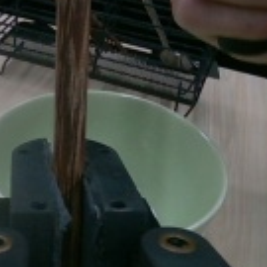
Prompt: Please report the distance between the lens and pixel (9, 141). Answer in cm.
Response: approx. 23.6cm

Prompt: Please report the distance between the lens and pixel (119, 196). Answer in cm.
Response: approx. 8.3cm

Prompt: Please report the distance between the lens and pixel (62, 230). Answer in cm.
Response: approx. 7.8cm

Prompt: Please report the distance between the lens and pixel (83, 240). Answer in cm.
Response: approx. 8.6cm

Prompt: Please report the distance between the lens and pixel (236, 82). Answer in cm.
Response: approx. 55.8cm

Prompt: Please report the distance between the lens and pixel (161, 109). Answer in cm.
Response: approx. 26.5cm

